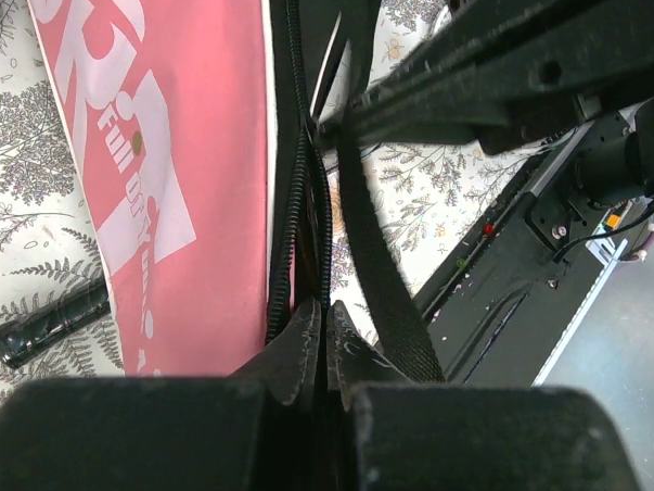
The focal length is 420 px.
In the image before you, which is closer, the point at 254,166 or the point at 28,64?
the point at 254,166

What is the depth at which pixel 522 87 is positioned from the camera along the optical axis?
0.13m

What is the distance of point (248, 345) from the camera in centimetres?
13.4

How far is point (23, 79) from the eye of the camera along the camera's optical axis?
0.31 meters

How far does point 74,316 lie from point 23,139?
5.41 inches

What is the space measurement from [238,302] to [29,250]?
23.6 cm

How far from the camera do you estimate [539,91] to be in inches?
5.24

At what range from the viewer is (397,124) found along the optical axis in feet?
0.49

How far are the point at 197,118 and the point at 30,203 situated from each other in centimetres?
21.4

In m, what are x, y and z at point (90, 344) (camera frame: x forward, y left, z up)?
(0.294, 0.166, -0.070)

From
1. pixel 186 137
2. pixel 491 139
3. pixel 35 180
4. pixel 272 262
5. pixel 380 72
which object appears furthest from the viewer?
pixel 380 72

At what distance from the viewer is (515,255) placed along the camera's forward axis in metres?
0.42

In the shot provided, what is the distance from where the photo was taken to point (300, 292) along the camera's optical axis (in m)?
0.14

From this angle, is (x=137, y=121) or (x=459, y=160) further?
(x=459, y=160)

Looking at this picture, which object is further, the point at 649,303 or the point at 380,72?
the point at 649,303

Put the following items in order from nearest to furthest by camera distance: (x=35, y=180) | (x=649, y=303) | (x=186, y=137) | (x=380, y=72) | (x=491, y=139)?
(x=186, y=137) < (x=491, y=139) < (x=35, y=180) < (x=380, y=72) < (x=649, y=303)

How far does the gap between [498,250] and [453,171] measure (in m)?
0.09

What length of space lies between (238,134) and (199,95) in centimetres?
2.8

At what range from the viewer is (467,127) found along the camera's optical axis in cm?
18.2

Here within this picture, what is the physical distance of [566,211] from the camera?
1.448 feet

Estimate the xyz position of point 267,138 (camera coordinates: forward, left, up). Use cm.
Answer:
(14.3, 2.0, 3.6)

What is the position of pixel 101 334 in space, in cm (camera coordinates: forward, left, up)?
(29.8, 16.0, -6.3)

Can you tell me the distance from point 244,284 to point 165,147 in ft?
0.25
